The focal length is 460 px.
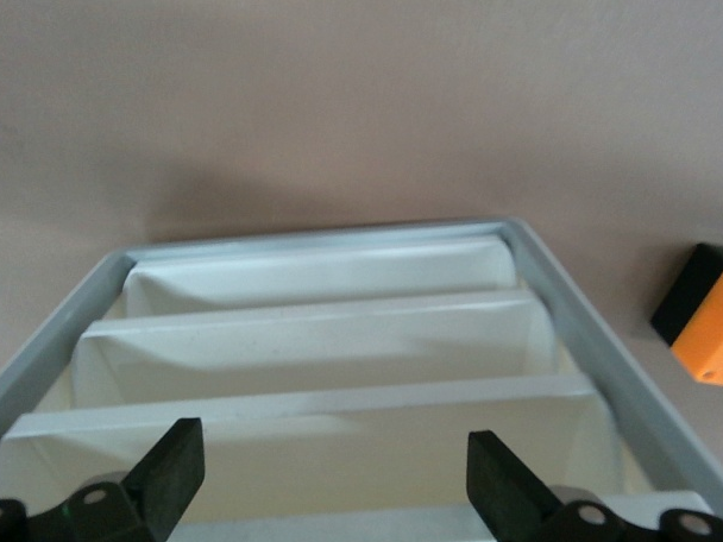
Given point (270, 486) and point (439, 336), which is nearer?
point (270, 486)

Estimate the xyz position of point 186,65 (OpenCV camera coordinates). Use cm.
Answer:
(-10.3, -12.0, 27.0)

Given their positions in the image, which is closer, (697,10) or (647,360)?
(697,10)

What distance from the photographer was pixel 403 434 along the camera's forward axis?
0.637ft

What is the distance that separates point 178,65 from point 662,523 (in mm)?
300

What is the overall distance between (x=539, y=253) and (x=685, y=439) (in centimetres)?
13.3

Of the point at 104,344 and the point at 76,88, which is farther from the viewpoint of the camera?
the point at 76,88

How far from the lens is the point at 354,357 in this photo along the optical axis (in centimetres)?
26.2

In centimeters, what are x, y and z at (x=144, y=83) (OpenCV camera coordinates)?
(-13.0, -11.2, 27.6)

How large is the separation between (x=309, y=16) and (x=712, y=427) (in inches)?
19.10

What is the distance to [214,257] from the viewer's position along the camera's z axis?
31.4 centimetres

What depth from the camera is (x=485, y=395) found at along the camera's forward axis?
0.623ft

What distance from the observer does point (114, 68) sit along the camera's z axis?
0.271 metres

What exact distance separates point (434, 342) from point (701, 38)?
0.230 m

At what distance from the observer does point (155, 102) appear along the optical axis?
28.1 centimetres

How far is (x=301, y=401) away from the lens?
0.195m

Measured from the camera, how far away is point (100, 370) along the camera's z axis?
25.5cm

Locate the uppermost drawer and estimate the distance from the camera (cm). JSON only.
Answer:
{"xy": [341, 530], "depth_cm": 14.5}
